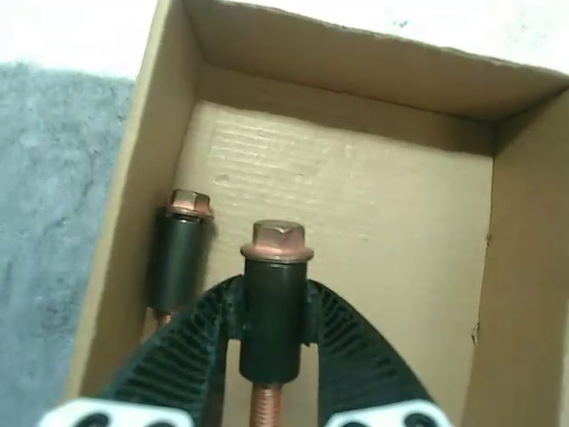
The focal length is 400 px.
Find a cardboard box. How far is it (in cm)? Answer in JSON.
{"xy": [418, 157], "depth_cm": 18.8}
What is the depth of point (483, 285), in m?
0.18
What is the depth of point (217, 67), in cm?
18.0
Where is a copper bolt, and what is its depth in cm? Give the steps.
Pixel: (277, 239)
Opposite edges: (276, 261), (280, 221)
Span in pixels = √((280 - 276)² + (261 - 221)²) = 40 px
Real span ≈ 1.2 cm
Depth = focal length × real span / span in pixels = 400 × 1.2 / 40 = 12.0 cm
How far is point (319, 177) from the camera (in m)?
0.18
